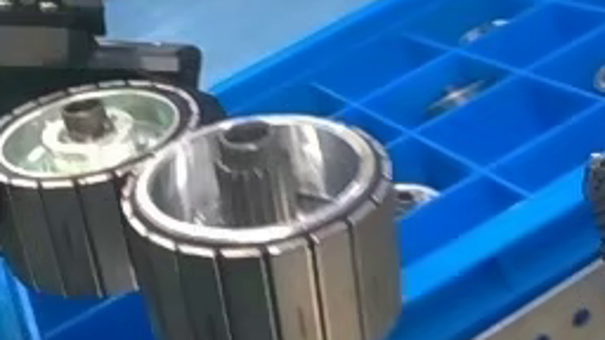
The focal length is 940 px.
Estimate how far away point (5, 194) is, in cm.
15.7
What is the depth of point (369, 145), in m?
0.14
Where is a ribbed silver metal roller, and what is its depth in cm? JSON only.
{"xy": [265, 234], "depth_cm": 12.4}
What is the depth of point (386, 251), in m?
0.13
